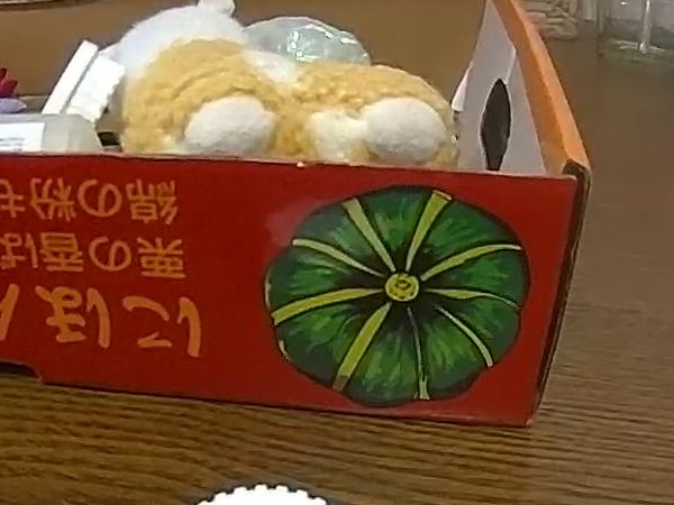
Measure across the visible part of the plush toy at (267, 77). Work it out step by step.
True size ≈ 9.4 cm
Edge pixels: (125, 70), (429, 85)
Size in the image = √((429 - 125)² + (85 - 70)²) = 304 px
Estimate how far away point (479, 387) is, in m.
0.199
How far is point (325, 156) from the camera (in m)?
0.238
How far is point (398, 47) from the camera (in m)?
0.372
